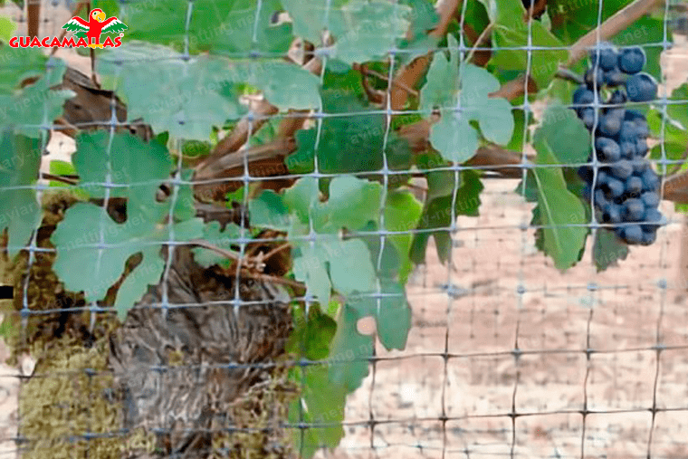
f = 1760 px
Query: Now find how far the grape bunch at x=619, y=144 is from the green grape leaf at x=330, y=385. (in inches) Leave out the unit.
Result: 10.9
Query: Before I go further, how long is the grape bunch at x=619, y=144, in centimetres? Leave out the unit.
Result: 14.1
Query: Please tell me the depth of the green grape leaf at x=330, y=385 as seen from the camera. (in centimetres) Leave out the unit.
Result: 130.0
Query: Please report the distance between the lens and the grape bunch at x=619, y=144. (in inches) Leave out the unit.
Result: 49.1
